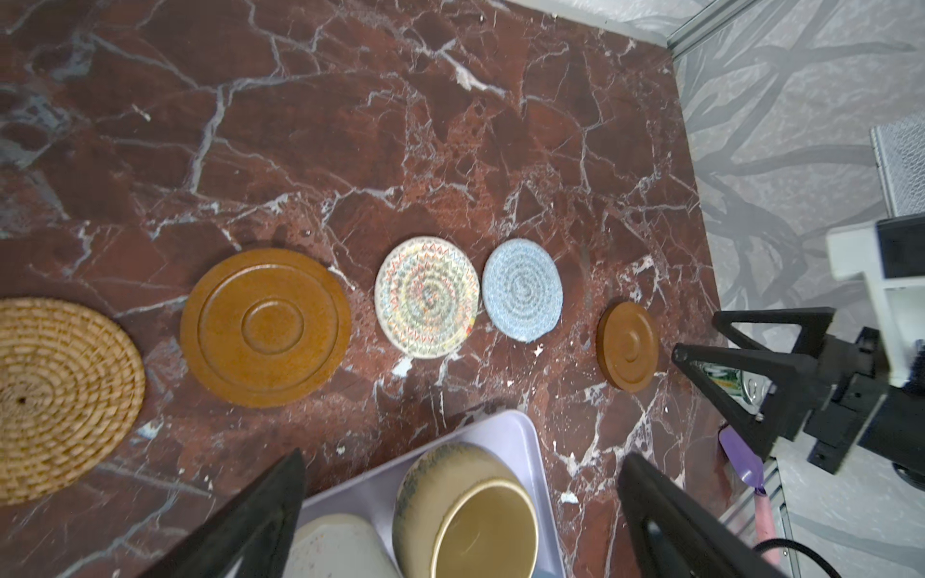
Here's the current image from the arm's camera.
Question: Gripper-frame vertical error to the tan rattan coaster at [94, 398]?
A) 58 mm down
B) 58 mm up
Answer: A)

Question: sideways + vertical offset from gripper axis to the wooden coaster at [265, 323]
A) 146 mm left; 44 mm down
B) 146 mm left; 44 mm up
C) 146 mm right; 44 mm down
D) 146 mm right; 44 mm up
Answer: A)

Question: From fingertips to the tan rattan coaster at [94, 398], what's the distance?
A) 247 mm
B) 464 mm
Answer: A)

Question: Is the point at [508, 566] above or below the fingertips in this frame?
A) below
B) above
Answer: A)

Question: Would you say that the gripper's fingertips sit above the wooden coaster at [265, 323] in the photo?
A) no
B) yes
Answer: A)

